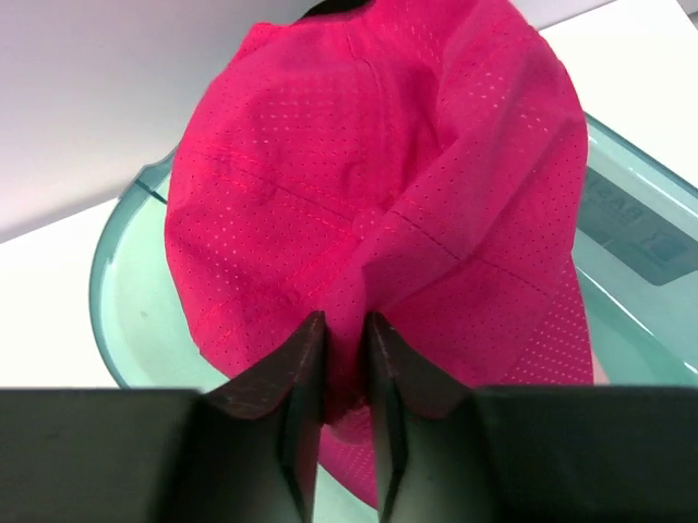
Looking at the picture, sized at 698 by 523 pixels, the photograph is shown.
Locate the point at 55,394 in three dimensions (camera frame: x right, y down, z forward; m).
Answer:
(-0.023, 0.011, 0.034)

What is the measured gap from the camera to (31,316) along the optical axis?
30.2cm

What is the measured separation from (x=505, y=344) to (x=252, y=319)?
97 millimetres

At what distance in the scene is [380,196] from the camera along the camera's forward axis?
6.22 inches

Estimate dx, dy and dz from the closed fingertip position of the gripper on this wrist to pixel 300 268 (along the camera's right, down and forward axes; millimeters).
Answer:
(-14, -16, 8)

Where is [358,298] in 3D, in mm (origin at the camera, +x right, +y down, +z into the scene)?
(3, 11, 128)

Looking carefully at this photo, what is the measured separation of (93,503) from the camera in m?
0.028

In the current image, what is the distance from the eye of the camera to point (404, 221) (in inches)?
5.24

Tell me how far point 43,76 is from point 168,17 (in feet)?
0.224

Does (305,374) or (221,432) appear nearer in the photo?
(221,432)

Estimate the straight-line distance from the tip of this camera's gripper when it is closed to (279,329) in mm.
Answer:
22

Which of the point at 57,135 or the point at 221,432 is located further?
the point at 57,135

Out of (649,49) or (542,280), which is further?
(649,49)

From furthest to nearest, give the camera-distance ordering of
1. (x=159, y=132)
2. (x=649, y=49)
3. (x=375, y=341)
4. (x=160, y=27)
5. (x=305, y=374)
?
(x=649, y=49)
(x=159, y=132)
(x=160, y=27)
(x=375, y=341)
(x=305, y=374)

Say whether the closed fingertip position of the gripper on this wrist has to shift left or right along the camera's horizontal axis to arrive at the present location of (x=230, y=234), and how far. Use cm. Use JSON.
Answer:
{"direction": "left", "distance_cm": 4.0}

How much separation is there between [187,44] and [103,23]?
3.9cm

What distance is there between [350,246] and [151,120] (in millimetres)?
179

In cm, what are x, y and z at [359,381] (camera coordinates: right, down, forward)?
(0.4, 3.6, 12.5)

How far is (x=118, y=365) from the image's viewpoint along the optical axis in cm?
20.6

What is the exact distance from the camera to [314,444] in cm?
9.7

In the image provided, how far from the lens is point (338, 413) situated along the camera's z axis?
0.126m

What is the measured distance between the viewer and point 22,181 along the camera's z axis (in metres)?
0.270

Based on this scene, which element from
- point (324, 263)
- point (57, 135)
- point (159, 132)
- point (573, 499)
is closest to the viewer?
point (573, 499)

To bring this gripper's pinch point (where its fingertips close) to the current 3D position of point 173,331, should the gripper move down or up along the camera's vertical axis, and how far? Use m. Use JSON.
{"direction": "down", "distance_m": 0.030}

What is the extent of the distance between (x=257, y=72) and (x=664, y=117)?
28.8 centimetres

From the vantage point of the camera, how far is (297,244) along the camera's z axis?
0.159 meters

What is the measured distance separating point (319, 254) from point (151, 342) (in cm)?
19.0
